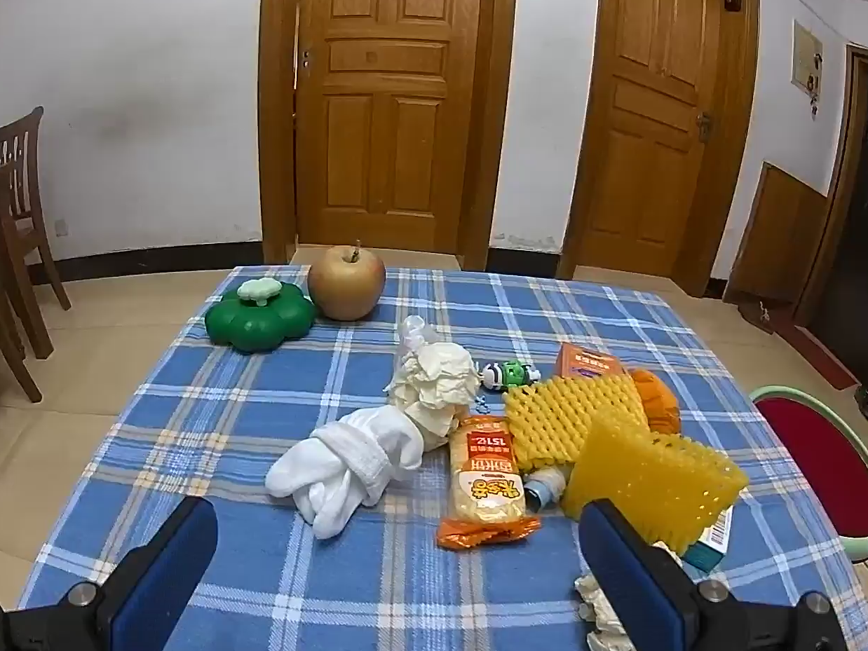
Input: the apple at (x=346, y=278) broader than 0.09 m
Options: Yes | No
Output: No
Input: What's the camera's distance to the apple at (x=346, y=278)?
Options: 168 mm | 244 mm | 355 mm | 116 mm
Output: 355 mm
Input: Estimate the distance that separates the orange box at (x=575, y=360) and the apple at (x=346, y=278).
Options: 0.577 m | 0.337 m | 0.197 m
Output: 0.197 m
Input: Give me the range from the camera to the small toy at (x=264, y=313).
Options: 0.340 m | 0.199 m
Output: 0.340 m
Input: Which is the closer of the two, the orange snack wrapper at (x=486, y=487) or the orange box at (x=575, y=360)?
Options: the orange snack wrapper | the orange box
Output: the orange snack wrapper
